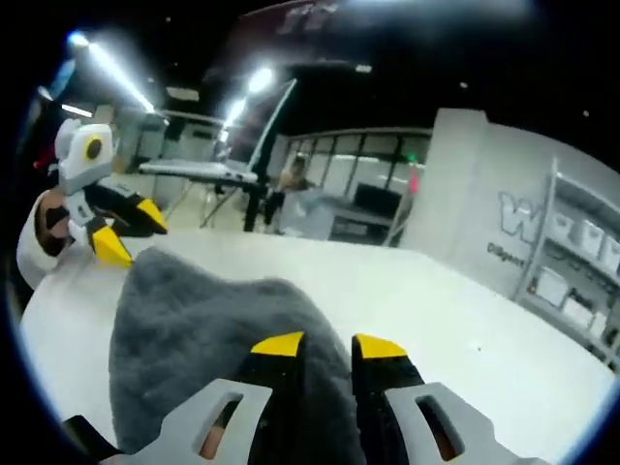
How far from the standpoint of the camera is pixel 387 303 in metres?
0.326

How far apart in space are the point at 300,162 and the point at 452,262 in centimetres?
244.9

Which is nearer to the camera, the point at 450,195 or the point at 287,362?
the point at 287,362

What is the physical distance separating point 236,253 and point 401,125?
3.713 metres

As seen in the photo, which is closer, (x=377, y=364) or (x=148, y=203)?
(x=377, y=364)

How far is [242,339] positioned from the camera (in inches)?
5.27

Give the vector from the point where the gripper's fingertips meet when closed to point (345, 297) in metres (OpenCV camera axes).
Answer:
(0.023, 0.033, 0.184)

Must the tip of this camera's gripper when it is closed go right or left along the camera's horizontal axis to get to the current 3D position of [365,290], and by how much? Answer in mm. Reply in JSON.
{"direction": "right", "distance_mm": 66}

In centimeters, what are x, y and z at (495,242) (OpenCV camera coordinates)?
(190.7, 1.7, 168.6)

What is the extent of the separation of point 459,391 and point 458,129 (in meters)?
2.912

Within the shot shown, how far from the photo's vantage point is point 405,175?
3212 mm

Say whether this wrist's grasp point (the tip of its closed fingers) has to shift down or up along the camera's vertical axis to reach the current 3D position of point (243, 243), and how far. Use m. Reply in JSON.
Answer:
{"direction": "up", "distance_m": 0.050}

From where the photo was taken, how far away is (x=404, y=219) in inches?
97.36

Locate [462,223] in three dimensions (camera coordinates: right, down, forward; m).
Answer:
(1.643, -0.210, 2.019)

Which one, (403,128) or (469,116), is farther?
(403,128)

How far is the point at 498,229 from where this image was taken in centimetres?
166.1

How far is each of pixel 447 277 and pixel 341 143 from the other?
4.389 m

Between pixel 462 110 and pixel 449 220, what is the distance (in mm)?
1559

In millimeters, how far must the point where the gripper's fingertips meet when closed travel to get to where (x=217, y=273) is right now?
208

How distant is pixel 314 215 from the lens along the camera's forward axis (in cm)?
220.5

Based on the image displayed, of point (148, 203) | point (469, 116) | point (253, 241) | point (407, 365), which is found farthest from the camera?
point (469, 116)

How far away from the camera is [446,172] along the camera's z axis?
213.9 centimetres

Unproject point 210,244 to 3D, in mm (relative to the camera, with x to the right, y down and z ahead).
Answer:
(-209, 6, 342)

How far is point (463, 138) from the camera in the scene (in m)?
1.920

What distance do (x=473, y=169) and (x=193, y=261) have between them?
272.7 cm

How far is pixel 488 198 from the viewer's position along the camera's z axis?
1.758 metres

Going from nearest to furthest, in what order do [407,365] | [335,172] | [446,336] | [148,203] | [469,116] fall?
1. [407,365]
2. [148,203]
3. [446,336]
4. [469,116]
5. [335,172]
